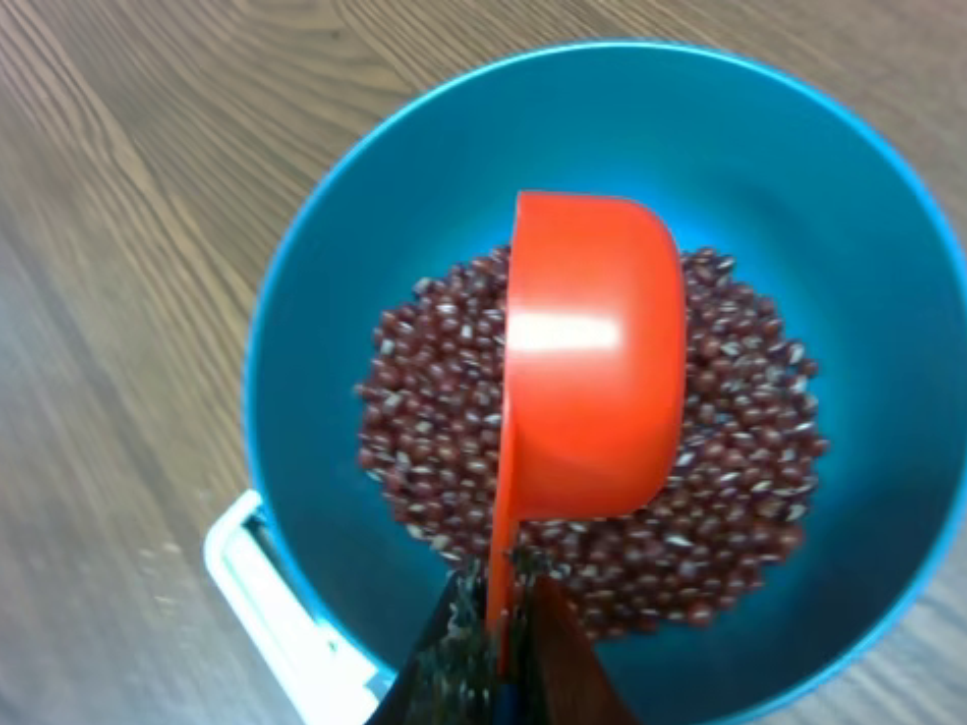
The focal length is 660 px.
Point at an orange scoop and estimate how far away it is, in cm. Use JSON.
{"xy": [595, 277], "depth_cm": 10.4}
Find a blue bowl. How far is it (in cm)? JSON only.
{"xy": [658, 123], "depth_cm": 19.0}
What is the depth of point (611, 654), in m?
0.167
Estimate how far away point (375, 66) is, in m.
0.326
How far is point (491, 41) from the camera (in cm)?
31.8
